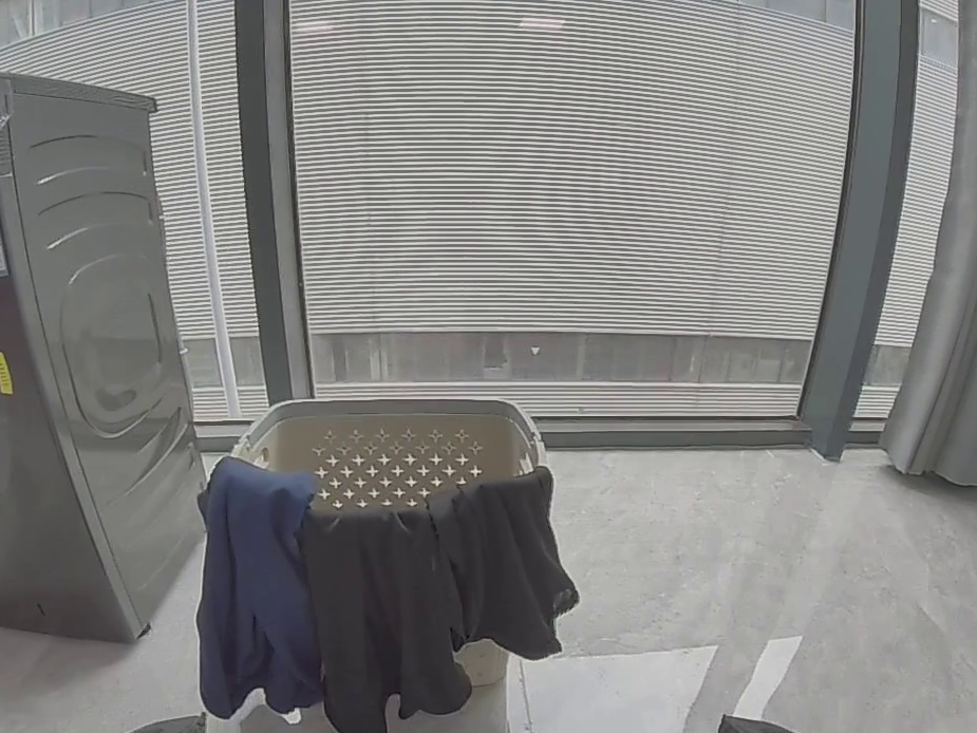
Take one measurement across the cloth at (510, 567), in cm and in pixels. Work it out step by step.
Real size ~ 12.7 cm
Endpoints: (452, 581), (559, 557)
Size in the image = sqrt((559 - 452)**2 + (581 - 557)**2) = 110 px
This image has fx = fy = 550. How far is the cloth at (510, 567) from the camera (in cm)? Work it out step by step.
Distance from the camera = focal length * real size / size in the image = 550 * 12.7 / 110 = 63.5 cm
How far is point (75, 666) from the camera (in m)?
0.75
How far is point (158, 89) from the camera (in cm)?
106.1
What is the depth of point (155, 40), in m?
1.01
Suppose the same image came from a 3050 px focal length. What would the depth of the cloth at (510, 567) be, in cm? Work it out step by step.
Distance from the camera = focal length * real size / size in the image = 3050 * 12.7 / 110 = 352.1 cm
